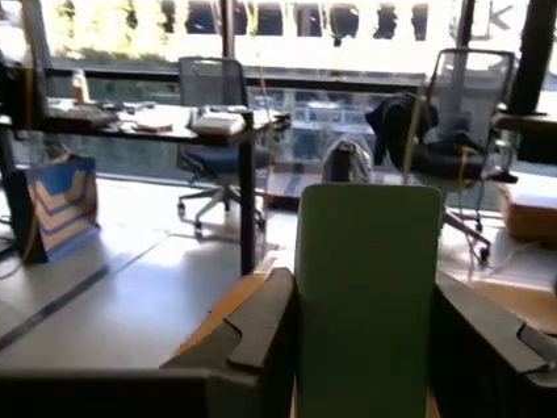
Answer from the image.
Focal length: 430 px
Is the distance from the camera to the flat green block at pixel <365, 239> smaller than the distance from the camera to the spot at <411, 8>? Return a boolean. True
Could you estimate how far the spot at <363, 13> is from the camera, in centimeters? 271.2 cm
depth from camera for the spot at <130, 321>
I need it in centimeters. 183.4 cm
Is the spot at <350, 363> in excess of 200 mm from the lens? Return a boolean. False
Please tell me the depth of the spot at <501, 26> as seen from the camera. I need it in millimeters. 2499 mm
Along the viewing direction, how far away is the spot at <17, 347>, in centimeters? 166.9 cm
